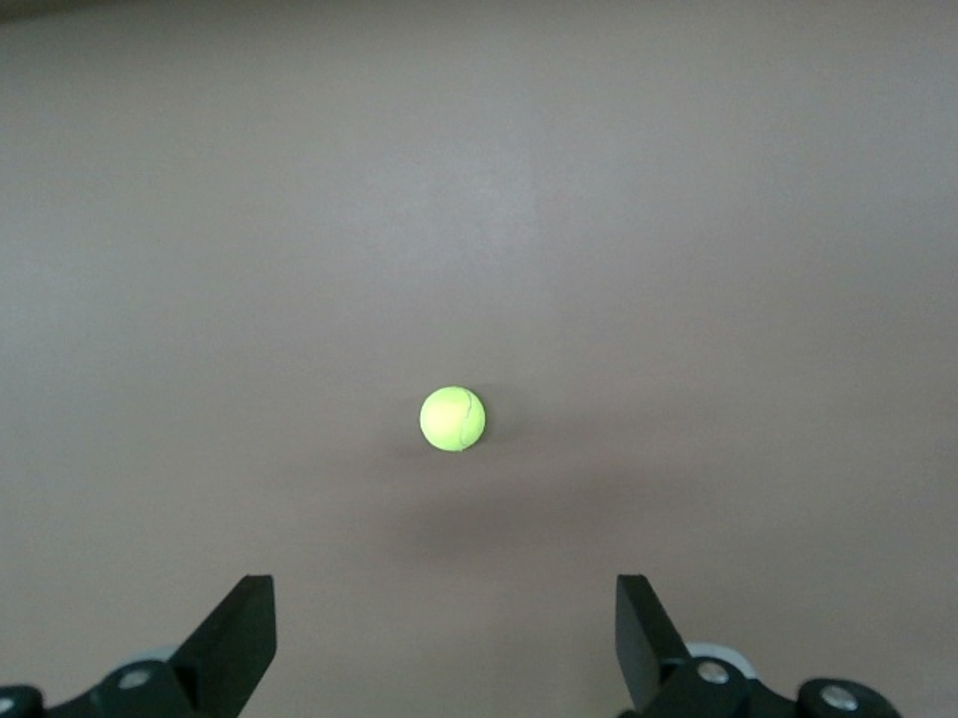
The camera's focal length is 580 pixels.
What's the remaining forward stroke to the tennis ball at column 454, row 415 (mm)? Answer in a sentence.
Counting only the direction the gripper points, the tennis ball at column 454, row 415 is ahead of the jaw tips by 407 mm.
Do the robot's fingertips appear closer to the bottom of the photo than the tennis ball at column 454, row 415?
Yes.
